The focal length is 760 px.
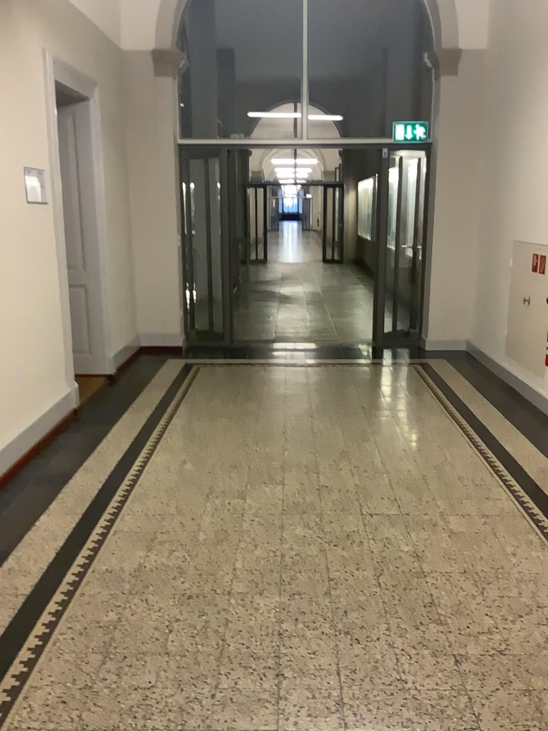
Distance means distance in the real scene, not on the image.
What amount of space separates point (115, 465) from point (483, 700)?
2681 millimetres

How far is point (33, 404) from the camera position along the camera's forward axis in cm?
472

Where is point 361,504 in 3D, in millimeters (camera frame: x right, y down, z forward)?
(452, 717, 3893)

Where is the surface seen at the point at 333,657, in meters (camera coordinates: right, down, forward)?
(0.20, 1.00, 2.57)

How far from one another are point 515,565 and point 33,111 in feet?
12.8

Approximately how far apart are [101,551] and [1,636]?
29.1 inches

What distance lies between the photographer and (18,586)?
306 cm

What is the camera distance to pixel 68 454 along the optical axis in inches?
182

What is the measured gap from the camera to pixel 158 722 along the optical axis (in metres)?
2.25

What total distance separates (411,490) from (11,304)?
249 centimetres

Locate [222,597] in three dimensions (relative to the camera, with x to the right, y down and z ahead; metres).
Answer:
(-0.20, 0.92, 2.98)

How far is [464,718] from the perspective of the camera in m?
2.26

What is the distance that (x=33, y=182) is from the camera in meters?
4.80

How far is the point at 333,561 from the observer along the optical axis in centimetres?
328

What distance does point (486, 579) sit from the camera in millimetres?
3102

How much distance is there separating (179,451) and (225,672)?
2314 millimetres

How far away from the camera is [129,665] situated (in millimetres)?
2533
